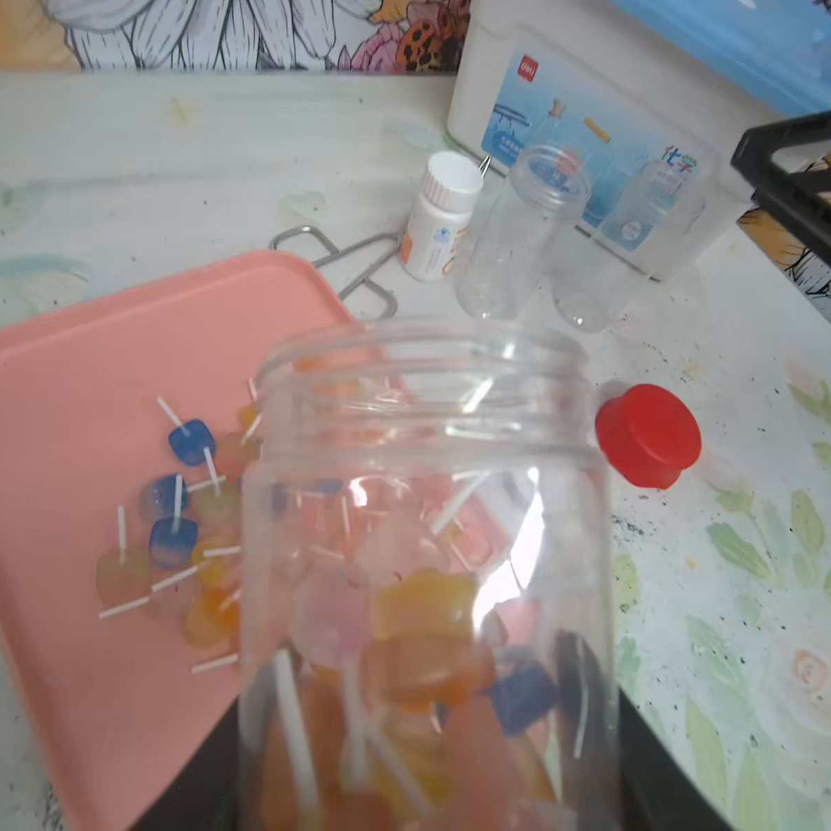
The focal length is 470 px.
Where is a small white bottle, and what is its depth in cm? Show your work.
Location: (453, 180)
Edges: (412, 207), (465, 226)
Apparent size = sqrt((465 - 412)**2 + (226 - 207)**2) = 56 px
Actual size ~ 4.1 cm
Depth = focal length * actual size / apparent size = 470 * 4.1 / 56 = 34.4 cm
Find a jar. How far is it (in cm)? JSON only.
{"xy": [546, 192], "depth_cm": 29.1}
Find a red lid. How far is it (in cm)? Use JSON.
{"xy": [647, 428], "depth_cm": 32.7}
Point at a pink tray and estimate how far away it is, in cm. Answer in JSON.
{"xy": [42, 420], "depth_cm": 24.6}
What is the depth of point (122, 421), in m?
0.257
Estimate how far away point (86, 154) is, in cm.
34.8
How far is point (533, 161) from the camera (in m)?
0.302
